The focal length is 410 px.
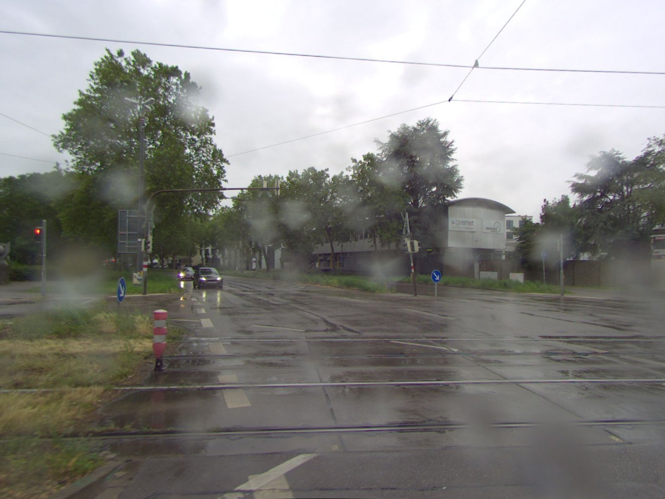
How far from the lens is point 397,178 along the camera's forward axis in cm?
4699

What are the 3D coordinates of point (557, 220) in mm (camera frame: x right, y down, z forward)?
(19938, -2500, 36593)

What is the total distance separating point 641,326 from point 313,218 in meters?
46.5

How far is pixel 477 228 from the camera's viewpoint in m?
50.0

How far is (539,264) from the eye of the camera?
38.7 meters

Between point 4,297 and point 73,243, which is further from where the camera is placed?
point 73,243

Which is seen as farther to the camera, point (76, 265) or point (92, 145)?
point (76, 265)

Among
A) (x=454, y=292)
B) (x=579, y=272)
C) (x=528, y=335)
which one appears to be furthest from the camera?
(x=579, y=272)

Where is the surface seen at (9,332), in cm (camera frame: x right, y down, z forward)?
(-650, 160, 810)

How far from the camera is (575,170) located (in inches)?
2350

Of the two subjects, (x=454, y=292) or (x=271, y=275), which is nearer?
(x=454, y=292)

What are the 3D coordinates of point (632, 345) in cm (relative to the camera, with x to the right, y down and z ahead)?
(575, 177, 795)

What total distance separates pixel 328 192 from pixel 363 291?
31.6 m

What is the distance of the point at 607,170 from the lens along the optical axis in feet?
186

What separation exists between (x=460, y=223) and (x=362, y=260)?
2100 cm

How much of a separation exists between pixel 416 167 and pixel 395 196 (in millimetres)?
6890

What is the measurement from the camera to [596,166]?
63.0 m

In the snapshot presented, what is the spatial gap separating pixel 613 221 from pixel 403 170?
33.8 metres

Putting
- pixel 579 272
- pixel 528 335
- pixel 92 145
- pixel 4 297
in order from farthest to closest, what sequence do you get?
pixel 579 272, pixel 92 145, pixel 4 297, pixel 528 335

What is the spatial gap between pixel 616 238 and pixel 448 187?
32.8m

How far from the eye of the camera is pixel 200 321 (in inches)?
400

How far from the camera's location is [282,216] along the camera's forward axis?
60.1 m

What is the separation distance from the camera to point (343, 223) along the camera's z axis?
49645 millimetres
